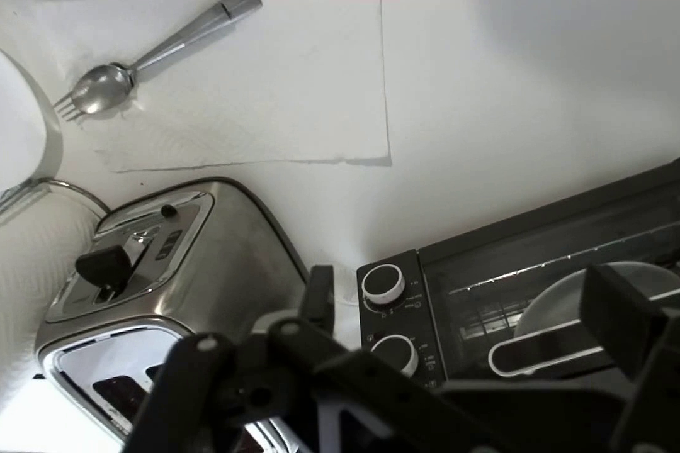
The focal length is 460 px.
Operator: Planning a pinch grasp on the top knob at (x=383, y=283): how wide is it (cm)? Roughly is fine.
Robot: around 4 cm
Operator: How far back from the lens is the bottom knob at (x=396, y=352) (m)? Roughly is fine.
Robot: around 0.39 m
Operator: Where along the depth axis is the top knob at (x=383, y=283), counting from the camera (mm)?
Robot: around 449 mm
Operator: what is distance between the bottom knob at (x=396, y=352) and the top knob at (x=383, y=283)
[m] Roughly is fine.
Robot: around 0.08 m
